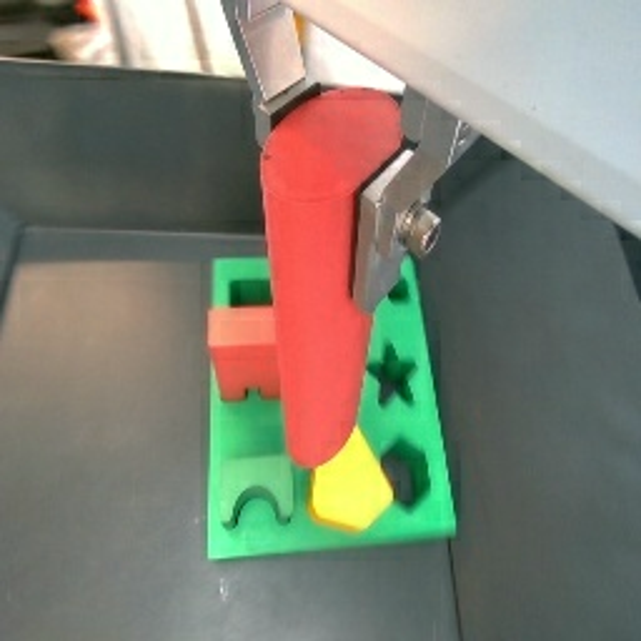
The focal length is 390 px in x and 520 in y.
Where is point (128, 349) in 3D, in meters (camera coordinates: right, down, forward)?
(-0.209, 0.025, 0.440)

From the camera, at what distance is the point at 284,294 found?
141 millimetres

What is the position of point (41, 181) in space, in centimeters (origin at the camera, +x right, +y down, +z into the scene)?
(-31.0, -11.9, 44.1)

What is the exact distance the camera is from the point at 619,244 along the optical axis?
36.0 cm

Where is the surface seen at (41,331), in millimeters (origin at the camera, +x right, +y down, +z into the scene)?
(-306, 10, 435)

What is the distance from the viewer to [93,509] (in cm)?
38.3

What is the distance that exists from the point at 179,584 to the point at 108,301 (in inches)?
9.82

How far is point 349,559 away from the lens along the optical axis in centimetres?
39.5

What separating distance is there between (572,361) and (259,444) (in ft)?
0.991

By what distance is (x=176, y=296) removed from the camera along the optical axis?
18.44 inches

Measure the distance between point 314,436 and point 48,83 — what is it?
37.9 cm

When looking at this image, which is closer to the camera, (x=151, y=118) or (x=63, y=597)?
(x=63, y=597)

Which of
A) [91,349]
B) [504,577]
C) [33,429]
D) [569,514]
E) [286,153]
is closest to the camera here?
[286,153]

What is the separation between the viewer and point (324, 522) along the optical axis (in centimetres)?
34.1

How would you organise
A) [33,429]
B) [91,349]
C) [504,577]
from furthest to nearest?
[91,349] > [33,429] > [504,577]

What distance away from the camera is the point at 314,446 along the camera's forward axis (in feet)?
0.691

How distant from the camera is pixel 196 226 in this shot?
1.624 ft

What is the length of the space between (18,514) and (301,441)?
1.098 ft

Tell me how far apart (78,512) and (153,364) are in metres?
0.130

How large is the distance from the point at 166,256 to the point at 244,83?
7.32 inches

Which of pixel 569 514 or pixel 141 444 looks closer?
pixel 569 514

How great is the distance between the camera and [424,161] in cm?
10.8
